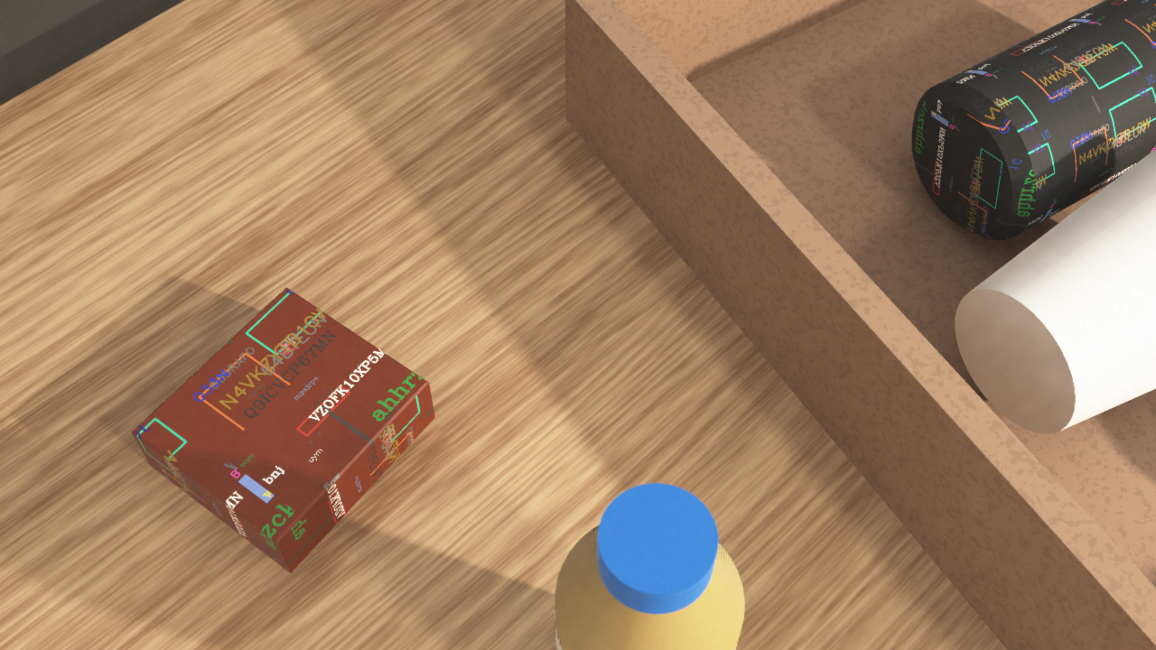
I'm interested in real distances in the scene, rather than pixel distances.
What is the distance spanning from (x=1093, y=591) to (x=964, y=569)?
0.07 metres

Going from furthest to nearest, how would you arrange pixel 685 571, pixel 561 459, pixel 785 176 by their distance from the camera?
pixel 785 176 > pixel 561 459 > pixel 685 571

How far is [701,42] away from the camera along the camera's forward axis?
0.57 meters

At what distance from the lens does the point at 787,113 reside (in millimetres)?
575

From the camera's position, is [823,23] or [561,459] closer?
[561,459]

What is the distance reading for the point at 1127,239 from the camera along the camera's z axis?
44.3 centimetres

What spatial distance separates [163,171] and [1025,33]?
396 mm

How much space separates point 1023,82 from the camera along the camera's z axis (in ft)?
1.62

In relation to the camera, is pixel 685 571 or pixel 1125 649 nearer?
pixel 685 571

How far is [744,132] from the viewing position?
0.57 meters

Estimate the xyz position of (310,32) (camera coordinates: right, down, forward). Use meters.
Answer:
(-0.125, -0.137, 0.606)

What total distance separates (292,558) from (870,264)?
255 mm

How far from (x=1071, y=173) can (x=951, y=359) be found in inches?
3.30

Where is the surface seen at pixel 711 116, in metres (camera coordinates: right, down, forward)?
(0.049, -0.077, 0.476)

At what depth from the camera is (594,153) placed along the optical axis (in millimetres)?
565

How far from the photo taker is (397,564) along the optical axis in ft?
1.50

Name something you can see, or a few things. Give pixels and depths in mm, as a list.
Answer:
- bottle (649, 579): 316 mm

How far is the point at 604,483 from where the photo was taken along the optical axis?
47.6 centimetres
